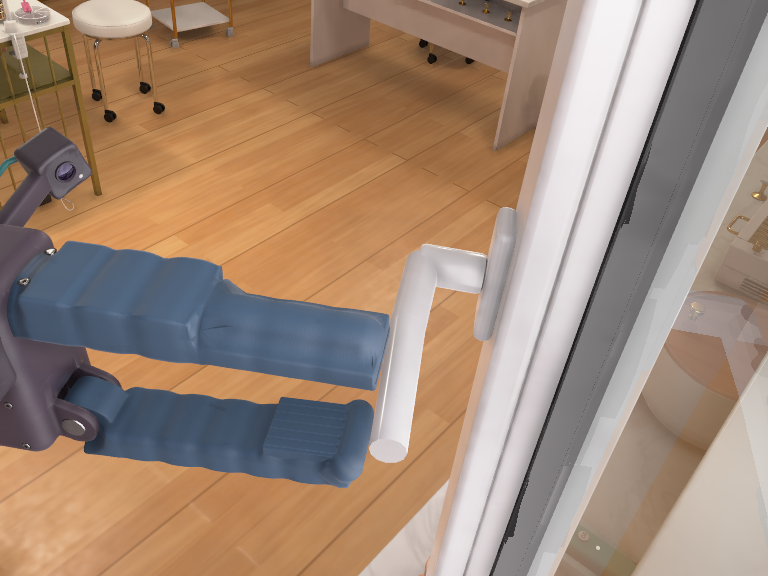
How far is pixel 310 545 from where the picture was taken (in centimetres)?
199.7

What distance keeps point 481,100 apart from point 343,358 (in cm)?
412.1

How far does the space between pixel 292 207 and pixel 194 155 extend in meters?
0.63

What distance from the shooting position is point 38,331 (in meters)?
0.28

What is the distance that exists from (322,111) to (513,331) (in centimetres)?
373.0

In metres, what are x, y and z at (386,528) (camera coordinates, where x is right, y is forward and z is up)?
(0.007, 2.056, -0.683)

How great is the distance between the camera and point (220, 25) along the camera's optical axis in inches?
185.24

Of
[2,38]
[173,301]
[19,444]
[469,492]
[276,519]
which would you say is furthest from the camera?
[2,38]

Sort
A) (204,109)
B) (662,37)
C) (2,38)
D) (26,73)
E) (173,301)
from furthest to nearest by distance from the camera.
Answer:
(204,109)
(26,73)
(2,38)
(173,301)
(662,37)

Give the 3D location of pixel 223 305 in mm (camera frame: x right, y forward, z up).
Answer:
(-63, 282, -7)

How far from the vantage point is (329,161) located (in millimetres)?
3541

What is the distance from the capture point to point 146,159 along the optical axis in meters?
3.41

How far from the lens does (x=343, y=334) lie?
27.6 cm

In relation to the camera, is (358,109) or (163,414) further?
(358,109)

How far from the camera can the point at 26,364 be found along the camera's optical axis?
0.995ft

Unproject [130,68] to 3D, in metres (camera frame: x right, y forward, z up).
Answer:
(-1.443, 4.121, 1.249)

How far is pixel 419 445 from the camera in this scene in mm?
2287

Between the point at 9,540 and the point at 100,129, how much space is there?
223.9 cm

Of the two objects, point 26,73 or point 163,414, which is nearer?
point 163,414

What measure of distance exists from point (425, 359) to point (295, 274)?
2.149ft

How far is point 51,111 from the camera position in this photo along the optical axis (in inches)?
144.72

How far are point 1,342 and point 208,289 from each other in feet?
0.27

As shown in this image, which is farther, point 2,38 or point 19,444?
point 2,38
